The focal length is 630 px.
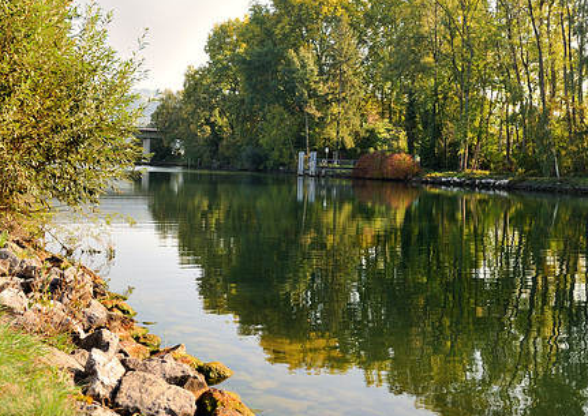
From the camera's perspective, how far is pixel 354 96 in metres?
64.0

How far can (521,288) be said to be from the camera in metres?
13.0

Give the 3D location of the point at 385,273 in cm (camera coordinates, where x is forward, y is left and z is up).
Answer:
(1422, -204, -145)

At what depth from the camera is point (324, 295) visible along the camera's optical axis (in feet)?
39.4

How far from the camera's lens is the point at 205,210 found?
2760cm

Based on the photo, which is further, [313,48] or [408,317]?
[313,48]

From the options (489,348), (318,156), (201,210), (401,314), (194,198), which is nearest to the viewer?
(489,348)

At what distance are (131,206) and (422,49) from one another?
119 feet

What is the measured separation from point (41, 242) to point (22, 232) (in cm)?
76

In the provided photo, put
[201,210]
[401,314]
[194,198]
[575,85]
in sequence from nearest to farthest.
[401,314] < [201,210] < [194,198] < [575,85]

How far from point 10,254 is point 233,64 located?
6146cm

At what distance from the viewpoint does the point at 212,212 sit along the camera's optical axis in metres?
27.0

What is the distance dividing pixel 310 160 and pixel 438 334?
183 ft

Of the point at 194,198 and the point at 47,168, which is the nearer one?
the point at 47,168

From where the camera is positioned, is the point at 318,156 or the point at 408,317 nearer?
the point at 408,317

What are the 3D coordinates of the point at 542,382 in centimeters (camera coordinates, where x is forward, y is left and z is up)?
(784, -300, -210)

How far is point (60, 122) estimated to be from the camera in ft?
36.1

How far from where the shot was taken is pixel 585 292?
12.9m

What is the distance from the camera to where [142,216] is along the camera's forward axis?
25161mm

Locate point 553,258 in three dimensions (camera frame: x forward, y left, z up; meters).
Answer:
(16.86, -6.82, -1.31)

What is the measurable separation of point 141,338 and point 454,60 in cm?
5089

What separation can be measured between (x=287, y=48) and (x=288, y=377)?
62.0 meters

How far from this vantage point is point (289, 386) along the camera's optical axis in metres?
7.63
